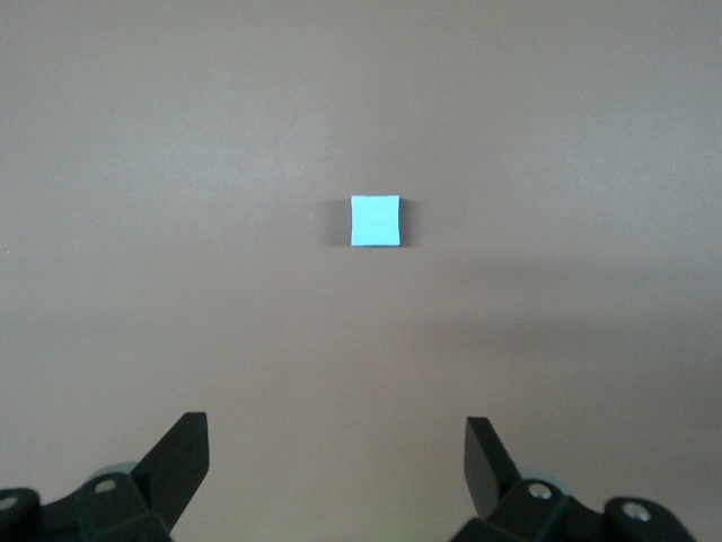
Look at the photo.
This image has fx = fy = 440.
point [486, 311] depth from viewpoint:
60.4 centimeters.
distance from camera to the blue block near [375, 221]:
53.6 centimeters.
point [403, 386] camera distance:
62.2 centimeters.
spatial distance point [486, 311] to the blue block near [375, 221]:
20.5 centimeters.
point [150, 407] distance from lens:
63.8 centimeters.
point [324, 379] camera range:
62.4 centimeters.
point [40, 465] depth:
65.5 centimeters.
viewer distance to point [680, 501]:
62.9 centimeters.
